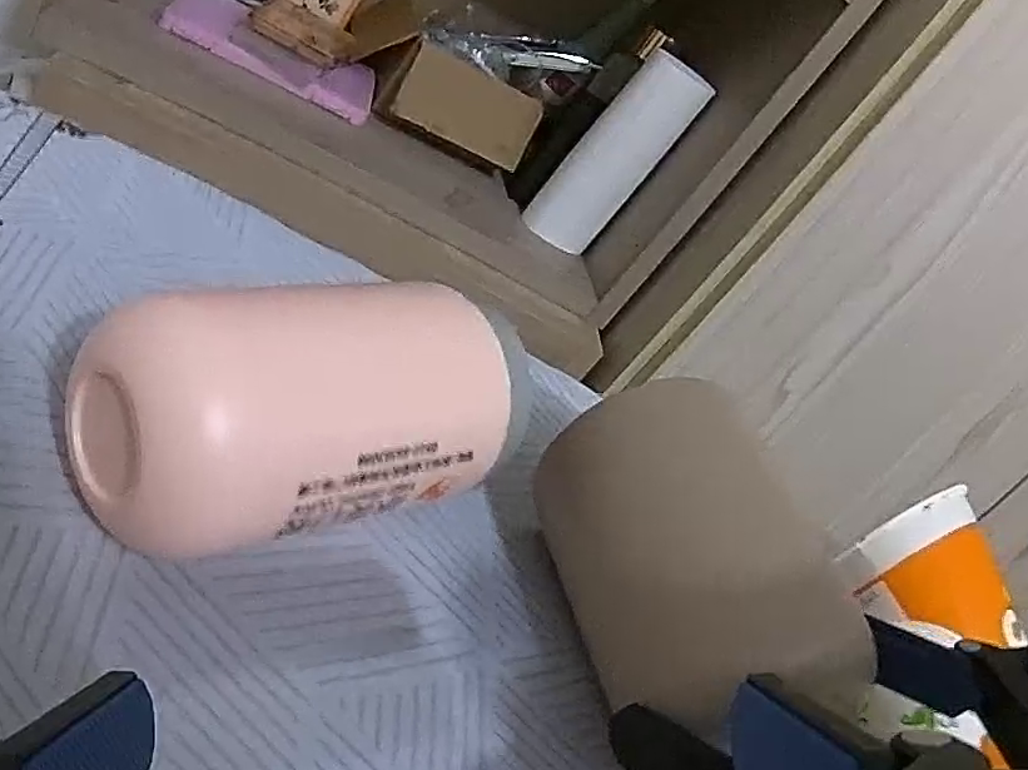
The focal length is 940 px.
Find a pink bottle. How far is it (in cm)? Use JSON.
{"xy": [224, 417], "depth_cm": 18.6}
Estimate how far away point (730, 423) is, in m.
0.28
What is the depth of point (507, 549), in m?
0.29
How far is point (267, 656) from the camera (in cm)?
21.5
